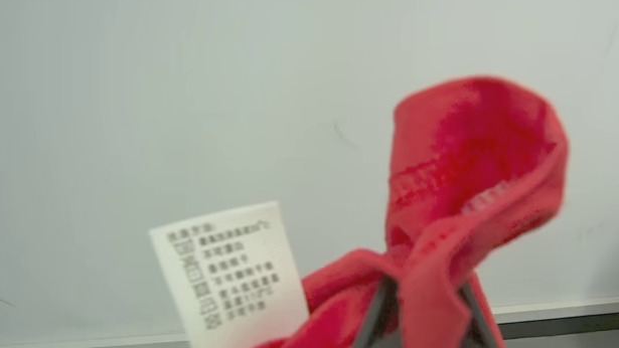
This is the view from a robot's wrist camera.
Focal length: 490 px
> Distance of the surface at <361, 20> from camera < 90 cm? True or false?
true
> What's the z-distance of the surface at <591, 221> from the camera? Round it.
66 cm
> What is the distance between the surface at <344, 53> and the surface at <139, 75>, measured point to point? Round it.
22 cm
